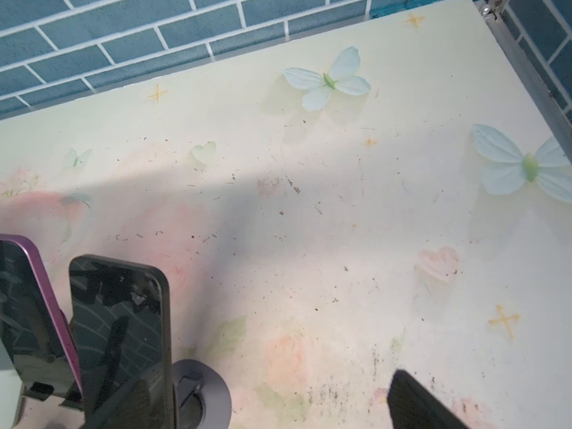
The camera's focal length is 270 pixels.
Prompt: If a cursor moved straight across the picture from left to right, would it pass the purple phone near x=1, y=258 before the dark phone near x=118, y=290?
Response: yes

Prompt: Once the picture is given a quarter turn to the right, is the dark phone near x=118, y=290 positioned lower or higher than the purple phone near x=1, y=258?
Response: lower

